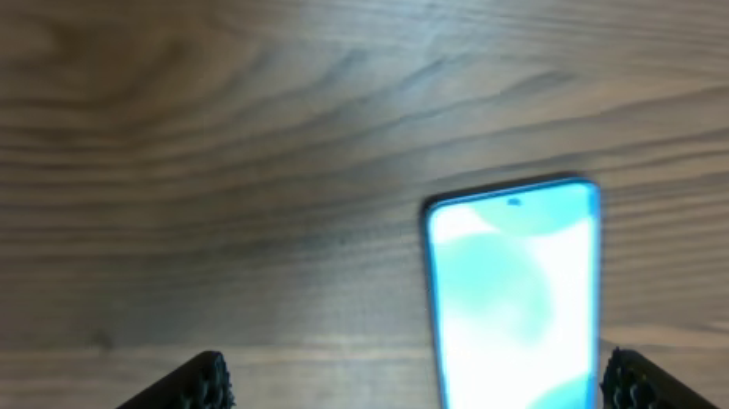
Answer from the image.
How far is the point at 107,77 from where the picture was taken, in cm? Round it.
18 cm

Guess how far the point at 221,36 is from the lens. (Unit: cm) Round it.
18 cm

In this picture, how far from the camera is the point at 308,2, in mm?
181 mm

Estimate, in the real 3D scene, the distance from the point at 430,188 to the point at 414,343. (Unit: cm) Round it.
7 cm

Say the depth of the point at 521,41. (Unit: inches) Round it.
8 in

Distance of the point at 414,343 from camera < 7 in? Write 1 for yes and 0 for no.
0

